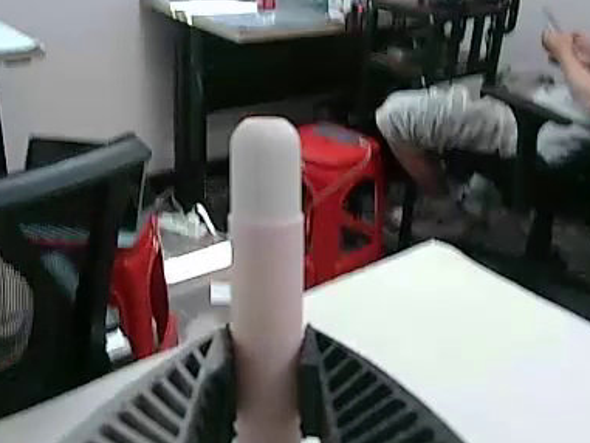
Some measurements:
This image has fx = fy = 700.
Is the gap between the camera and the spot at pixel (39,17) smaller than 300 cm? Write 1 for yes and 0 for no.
1
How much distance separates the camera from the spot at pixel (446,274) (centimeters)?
80.6 cm
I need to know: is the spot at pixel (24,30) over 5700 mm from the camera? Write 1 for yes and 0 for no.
0
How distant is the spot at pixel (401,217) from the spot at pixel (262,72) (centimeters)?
79.0 cm
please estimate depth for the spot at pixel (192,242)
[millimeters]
2447 mm
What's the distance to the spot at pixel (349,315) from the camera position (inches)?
28.6 in
